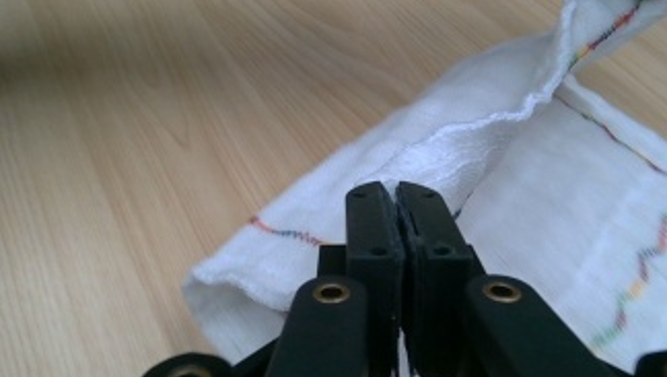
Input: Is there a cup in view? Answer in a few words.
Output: No, no cup is visible.
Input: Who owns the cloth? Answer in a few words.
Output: The photo can't show that.
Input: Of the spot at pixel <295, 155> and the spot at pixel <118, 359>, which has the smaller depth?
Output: the spot at pixel <118, 359>
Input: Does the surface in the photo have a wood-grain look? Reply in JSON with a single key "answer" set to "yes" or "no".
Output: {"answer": "yes"}
